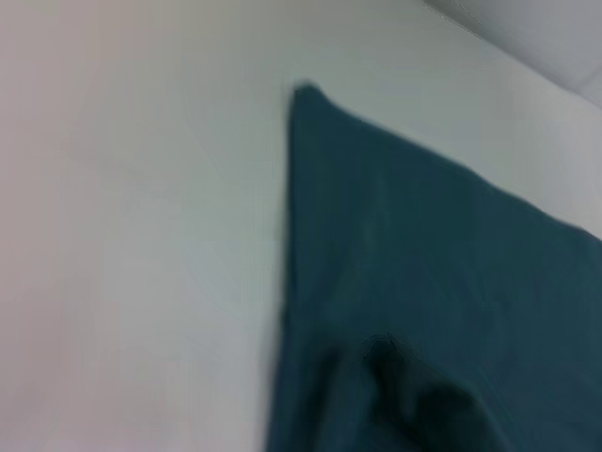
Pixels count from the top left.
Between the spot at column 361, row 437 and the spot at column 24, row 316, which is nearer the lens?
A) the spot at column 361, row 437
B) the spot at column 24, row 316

B

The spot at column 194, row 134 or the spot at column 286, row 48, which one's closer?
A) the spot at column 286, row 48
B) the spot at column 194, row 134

B

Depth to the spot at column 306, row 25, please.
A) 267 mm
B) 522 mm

B

